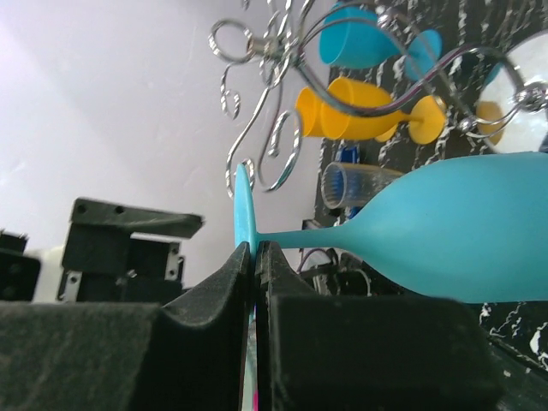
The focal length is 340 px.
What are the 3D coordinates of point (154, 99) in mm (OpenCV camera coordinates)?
(-263, -238, 734)

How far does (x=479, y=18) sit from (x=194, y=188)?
24.77 inches

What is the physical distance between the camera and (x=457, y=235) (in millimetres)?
153

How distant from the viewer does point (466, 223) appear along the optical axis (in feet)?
0.502

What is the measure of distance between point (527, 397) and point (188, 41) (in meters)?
0.822

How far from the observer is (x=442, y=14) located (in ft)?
1.629

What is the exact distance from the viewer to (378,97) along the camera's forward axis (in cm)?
45.2

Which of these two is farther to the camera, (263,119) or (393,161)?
(263,119)

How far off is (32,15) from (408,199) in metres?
0.781

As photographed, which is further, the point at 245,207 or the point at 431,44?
the point at 431,44

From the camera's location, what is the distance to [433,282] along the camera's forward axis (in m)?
0.164

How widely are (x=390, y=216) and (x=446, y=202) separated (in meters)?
0.026

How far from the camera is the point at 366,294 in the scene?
63.8 cm

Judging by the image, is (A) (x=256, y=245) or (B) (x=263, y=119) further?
(B) (x=263, y=119)

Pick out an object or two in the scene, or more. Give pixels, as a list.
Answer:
- orange glass (358,127)

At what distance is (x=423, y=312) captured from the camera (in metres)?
0.033

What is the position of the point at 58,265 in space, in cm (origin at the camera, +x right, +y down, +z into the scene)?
(-18.4, 4.9, 28.4)

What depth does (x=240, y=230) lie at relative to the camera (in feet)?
0.585
